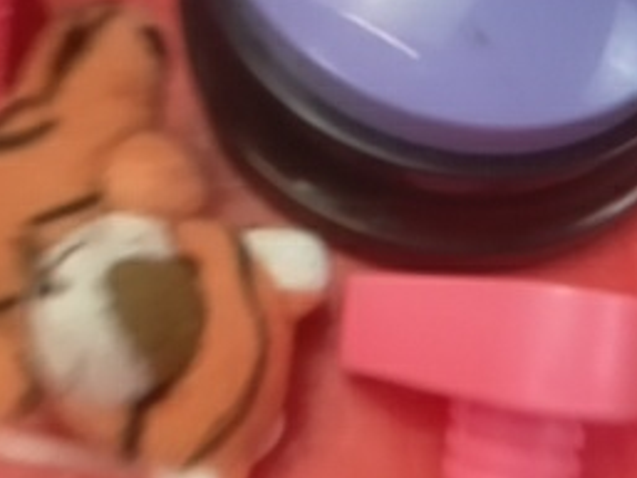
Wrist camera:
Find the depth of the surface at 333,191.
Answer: 12.1 cm
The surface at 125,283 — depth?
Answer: 9.7 cm
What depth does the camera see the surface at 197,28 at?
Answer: 12.4 cm
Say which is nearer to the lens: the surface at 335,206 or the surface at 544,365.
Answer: the surface at 544,365
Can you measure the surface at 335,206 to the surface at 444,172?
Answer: 1.9 cm
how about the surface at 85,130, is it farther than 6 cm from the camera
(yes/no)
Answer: yes
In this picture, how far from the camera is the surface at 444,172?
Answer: 11.1 cm
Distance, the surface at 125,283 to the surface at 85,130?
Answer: 2.3 cm
